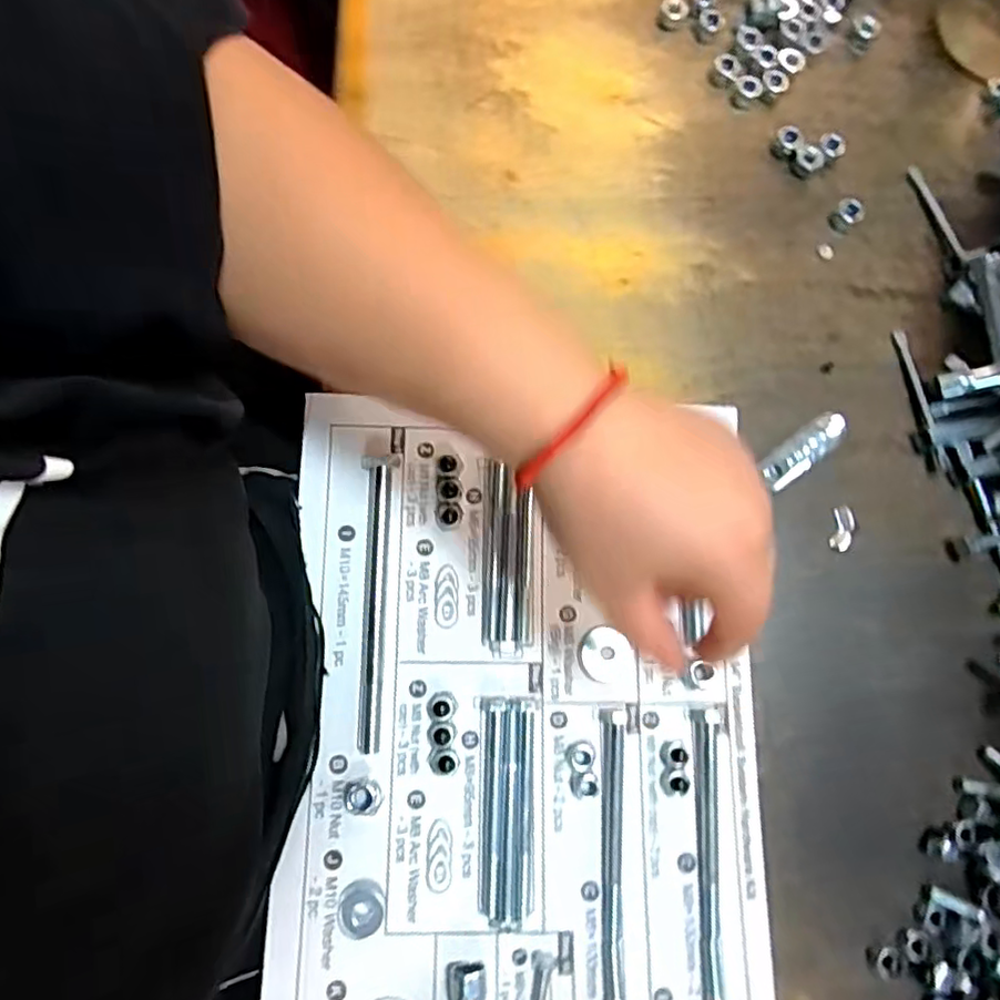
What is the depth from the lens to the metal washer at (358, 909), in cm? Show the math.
Edge pixels: (361, 879), (361, 939)
Actual size across the line of sight ≈ 2.9 cm
Size in the image = 939 - 879 = 60 px
Focal length ≈ 670 px
Distance = focal length * actual size / size in the image = 670 * 2.9 / 60 = 32.4 cm
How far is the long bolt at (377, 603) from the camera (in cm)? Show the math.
Edge pixels: (385, 456), (373, 751)
Actual size across the line of sight ≈ 15.3 cm
Size in the image = sqrt((385 - 373)^2 + (751 - 456)^2) = 295 px
Distance = focal length * actual size / size in the image = 670 * 15.3 / 295 = 34.7 cm
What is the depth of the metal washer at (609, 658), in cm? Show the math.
Edge pixels: (606, 625), (606, 684)
Actual size across the line of sight ≈ 3.1 cm
Size in the image = 684 - 625 = 59 px
Distance = focal length * actual size / size in the image = 670 * 3.1 / 59 = 35.2 cm
